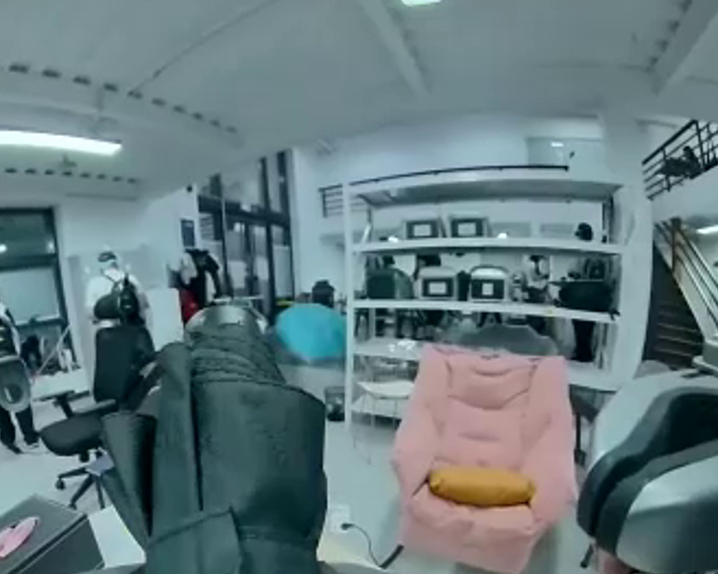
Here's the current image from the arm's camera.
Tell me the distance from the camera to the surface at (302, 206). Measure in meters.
7.77 metres

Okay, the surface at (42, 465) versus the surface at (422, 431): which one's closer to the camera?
The surface at (422, 431)

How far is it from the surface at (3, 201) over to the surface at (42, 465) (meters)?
3.25 metres

